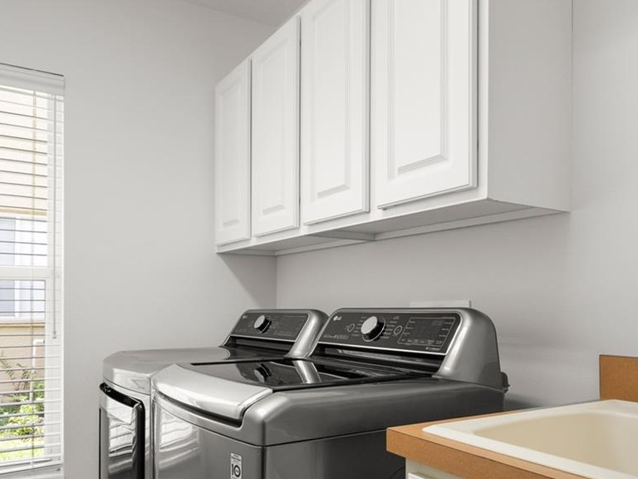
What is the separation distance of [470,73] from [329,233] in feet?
2.57

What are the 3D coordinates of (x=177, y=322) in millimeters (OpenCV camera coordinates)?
(-654, 391, 2594)

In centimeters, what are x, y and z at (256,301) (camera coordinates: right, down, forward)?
(-32, 32, 283)

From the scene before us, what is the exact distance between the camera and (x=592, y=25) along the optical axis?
154 cm

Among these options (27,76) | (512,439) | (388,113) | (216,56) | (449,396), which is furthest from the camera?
(216,56)

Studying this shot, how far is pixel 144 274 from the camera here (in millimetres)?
2540

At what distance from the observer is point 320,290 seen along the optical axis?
2.51 meters

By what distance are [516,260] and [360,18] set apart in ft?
2.75

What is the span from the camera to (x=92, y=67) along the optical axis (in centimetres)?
254

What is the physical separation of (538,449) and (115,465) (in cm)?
134

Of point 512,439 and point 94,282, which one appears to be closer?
point 512,439

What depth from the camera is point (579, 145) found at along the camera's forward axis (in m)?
1.52

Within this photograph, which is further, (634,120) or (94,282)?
(94,282)

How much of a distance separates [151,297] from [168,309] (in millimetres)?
94

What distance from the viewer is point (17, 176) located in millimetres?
2346

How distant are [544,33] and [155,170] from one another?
67.8 inches

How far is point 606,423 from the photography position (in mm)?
1180

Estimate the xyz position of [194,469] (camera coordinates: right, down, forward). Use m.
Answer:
(-0.29, 0.54, 1.27)

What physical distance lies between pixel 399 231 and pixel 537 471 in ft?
4.51

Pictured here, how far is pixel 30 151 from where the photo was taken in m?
2.38

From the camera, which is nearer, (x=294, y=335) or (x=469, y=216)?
(x=469, y=216)

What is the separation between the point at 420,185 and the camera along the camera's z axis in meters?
1.51

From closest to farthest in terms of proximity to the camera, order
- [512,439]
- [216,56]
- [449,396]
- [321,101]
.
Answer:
1. [512,439]
2. [449,396]
3. [321,101]
4. [216,56]
